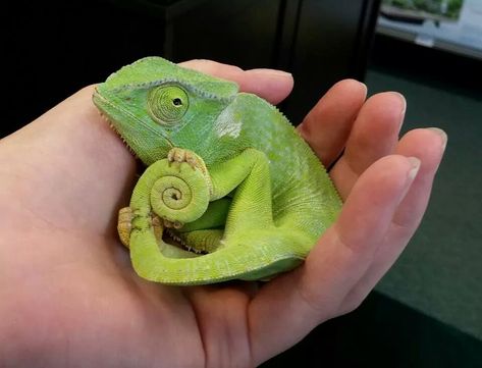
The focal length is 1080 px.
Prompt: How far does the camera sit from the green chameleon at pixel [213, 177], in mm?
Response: 271 mm

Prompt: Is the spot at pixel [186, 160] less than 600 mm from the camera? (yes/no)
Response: yes

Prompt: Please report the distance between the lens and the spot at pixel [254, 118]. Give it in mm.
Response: 285 mm

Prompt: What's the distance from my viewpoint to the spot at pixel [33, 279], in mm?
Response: 252 mm

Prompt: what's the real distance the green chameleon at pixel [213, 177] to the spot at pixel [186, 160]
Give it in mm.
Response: 10 mm

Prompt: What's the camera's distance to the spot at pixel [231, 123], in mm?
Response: 280 mm

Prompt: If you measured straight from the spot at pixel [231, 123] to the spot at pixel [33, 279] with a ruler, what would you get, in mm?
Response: 66 mm

